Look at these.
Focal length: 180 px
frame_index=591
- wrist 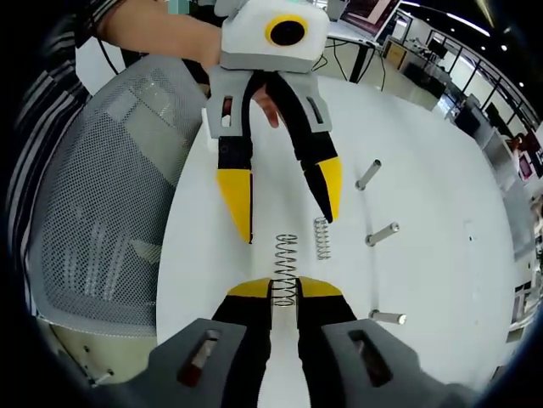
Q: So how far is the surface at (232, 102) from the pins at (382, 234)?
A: I get 20.0 cm.
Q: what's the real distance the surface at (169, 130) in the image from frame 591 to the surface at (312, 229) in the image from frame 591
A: Approximately 27.0 cm.
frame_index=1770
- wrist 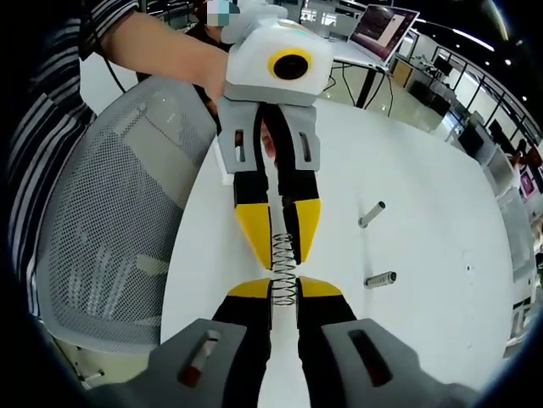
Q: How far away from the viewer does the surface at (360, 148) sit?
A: About 35.0 cm from the camera.
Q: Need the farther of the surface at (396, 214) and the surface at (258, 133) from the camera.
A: I'd go with the surface at (396, 214).
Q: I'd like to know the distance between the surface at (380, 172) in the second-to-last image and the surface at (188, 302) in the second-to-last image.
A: They're about 34.0 cm apart.
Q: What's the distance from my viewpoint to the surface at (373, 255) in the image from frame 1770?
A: Its depth is about 22.8 cm.
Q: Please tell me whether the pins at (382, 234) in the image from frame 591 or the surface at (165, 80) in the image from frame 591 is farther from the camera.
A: That's the surface at (165, 80) in the image from frame 591.
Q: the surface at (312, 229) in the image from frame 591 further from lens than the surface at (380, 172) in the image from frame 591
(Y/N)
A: N.
